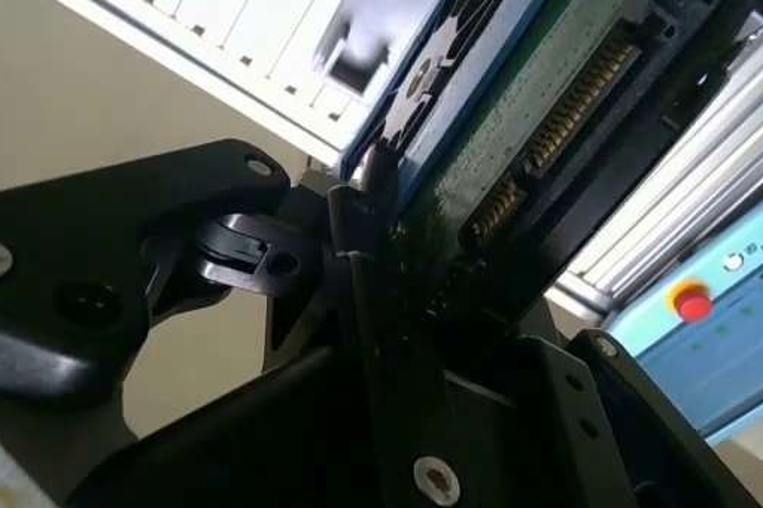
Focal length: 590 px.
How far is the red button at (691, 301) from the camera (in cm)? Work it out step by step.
Real size ≈ 3.1 cm
Endpoints: (685, 289), (701, 321)
Size in pixels = sqrt((701 - 685)^2 + (321 - 289)^2) = 36 px
Distance from the camera = focal length * real size / size in pixels = 590 * 3.1 / 36 = 50.8 cm
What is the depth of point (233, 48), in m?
0.45
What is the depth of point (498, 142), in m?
0.11
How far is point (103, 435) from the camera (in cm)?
6.5
